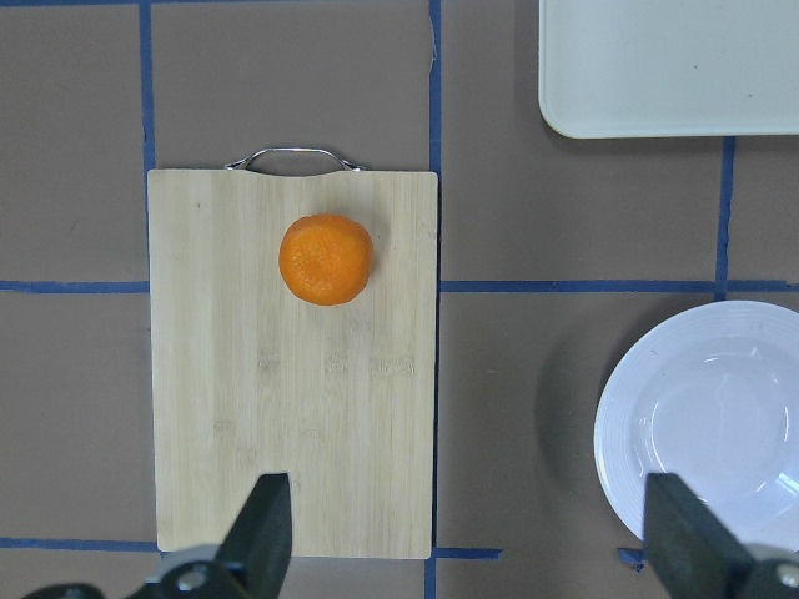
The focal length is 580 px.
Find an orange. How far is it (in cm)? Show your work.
Location: (326, 260)
Endpoints: (279, 259), (373, 259)
Span in pixels = 373 - 279 = 94 px
Actual span ≈ 6.9 cm
Depth = focal length · actual span / span in pixels = 580 · 6.9 / 94 = 42.6 cm
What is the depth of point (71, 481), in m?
0.521
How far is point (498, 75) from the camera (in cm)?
47.5
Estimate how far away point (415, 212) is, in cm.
47.5
